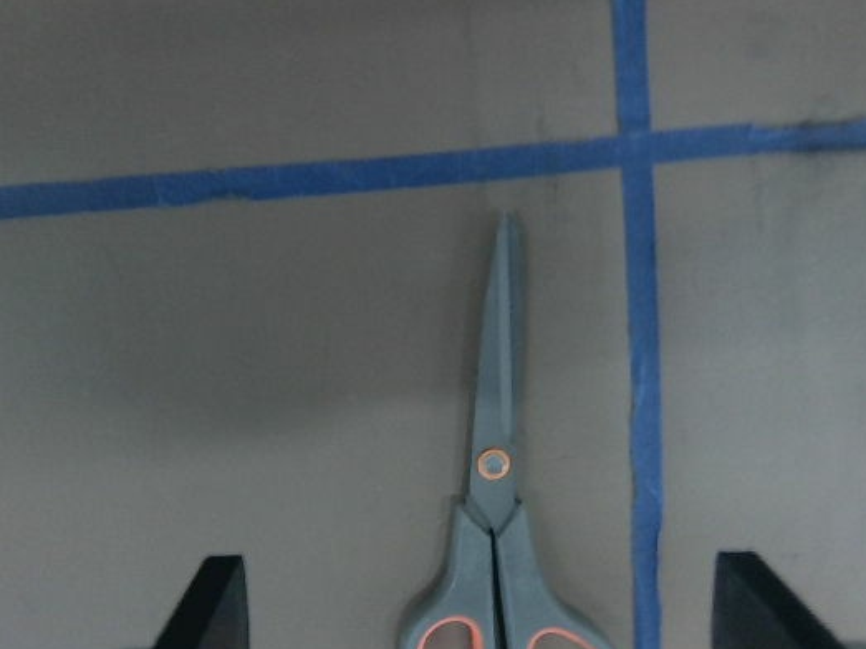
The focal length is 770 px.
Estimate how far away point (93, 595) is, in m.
0.26
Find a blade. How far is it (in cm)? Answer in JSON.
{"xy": [494, 492], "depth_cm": 25.1}
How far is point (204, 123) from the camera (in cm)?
23.1
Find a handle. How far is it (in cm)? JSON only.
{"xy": [534, 616], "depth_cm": 25.8}
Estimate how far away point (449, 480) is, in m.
0.26
